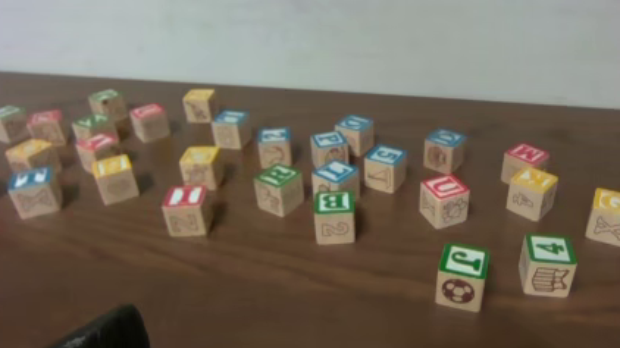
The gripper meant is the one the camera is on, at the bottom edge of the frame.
In the photo, the yellow-topped cube near (x=534, y=184) is found to the right of the gripper.
The lateral correction needed for the yellow block near (x=611, y=201) is to the right.
